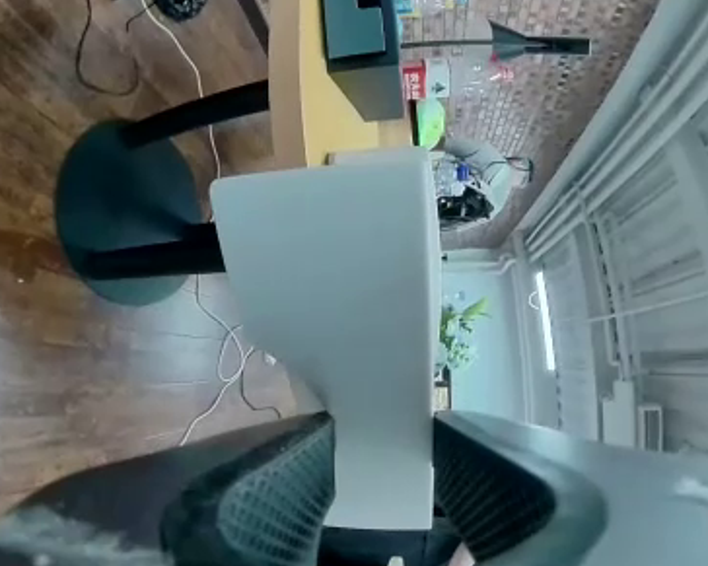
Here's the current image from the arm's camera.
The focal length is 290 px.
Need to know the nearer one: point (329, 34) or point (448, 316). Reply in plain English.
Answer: Should be point (329, 34).
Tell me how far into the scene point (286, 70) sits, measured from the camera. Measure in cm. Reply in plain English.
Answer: It's about 18.3 cm away.
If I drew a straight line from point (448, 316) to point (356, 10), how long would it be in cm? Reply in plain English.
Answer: About 46.5 cm.
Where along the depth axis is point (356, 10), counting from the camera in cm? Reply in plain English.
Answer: The camera is 19.1 cm from point (356, 10).
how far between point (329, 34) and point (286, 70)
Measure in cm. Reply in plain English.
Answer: About 6.8 cm apart.
